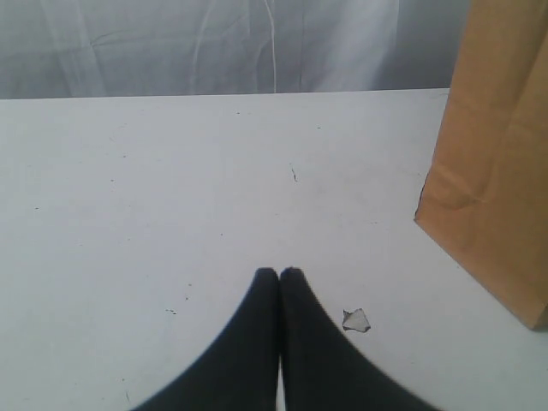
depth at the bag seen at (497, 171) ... 31 cm
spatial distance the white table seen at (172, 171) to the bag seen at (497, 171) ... 34 cm
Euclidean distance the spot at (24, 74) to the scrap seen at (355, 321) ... 70 cm
